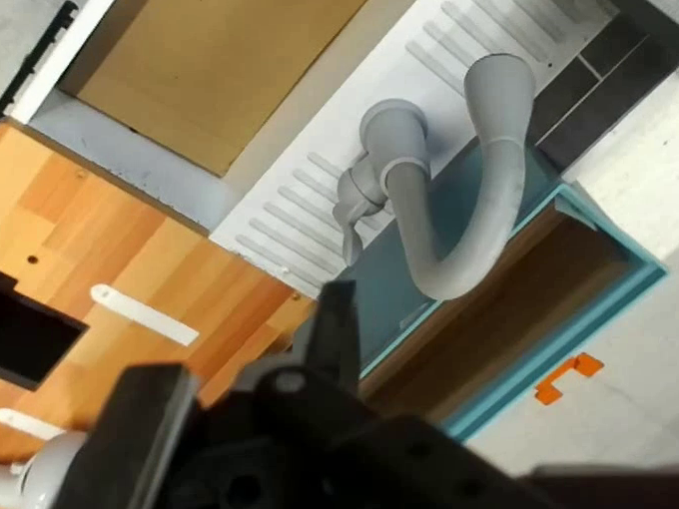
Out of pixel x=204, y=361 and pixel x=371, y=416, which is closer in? pixel x=371, y=416
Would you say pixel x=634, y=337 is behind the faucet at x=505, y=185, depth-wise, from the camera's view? yep
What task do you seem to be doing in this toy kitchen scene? I seem to be moving around a toy kitchen play set, but the exact task isn't clear from this photo.
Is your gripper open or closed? My gripper looks open, with a gap between its dark, blurry fingers.
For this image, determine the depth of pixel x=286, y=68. 60.6 centimetres
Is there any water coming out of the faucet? No, no water is coming out of the faucet.
